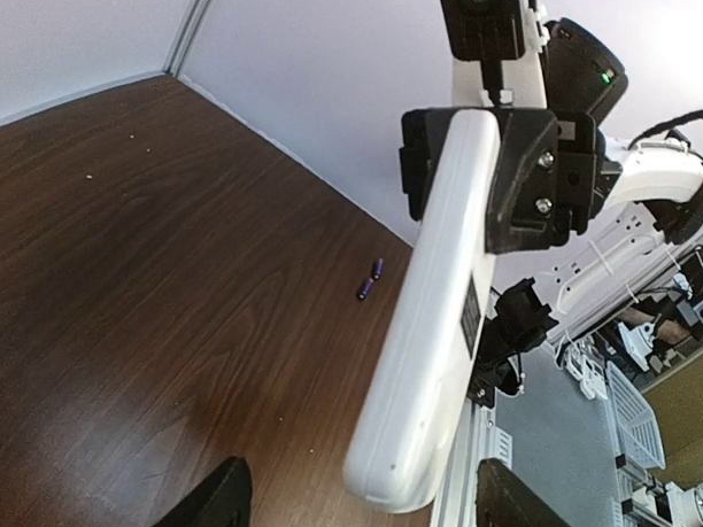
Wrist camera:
What distance separates pixel (32,218) from the camera? Roughly is fine.
Answer: 31 centimeters
What distance separates pixel (69,101) from the camera? Roughly is fine.
Answer: 44 centimeters
What distance separates pixel (90,373) from the camera? Roughly is fine.
Answer: 26 centimeters
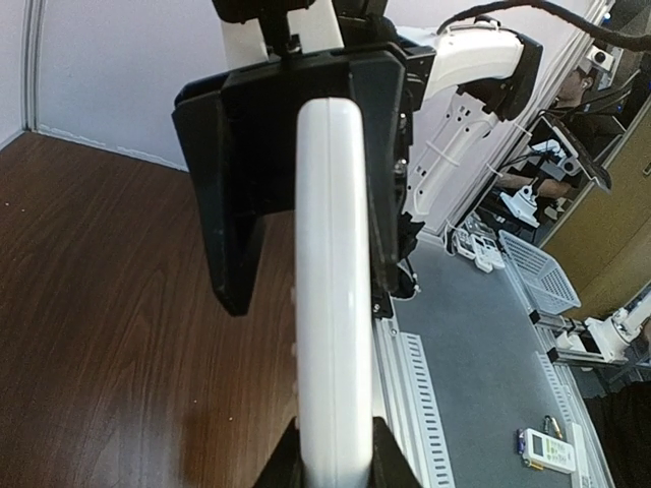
What distance separates pixel (198,189) from the camera? Roughly is fine.
Answer: 10 centimeters
What distance separates pixel (47,180) from the camera? Roughly is fine.
Answer: 43 centimeters
What distance separates pixel (161,21) from the camera? Roughly is fine.
Answer: 46 centimeters
